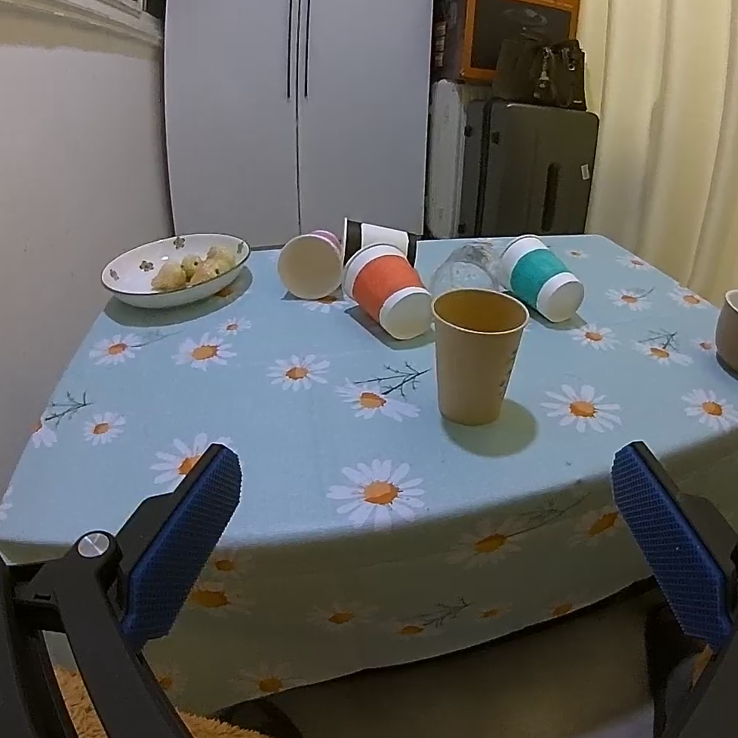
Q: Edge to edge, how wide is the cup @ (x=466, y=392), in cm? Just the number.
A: 5.7
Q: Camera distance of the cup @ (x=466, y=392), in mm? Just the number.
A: 336
